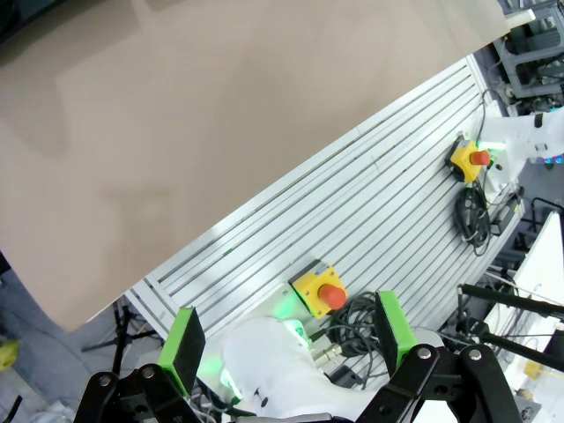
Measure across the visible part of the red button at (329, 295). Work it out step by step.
Real span ≈ 5.0 cm
Edges: (319, 290), (345, 303)
Span in pixels = √((345 - 319)² + (303 - 290)²) = 29 px
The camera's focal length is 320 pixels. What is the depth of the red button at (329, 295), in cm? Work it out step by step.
Depth = focal length · real span / span in pixels = 320 · 5.0 / 29 = 55.2 cm
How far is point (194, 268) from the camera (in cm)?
52.5
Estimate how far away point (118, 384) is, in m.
0.086
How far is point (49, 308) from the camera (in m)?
0.315
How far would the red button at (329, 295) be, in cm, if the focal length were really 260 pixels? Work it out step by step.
Depth = focal length · real span / span in pixels = 260 · 5.0 / 29 = 44.8 cm
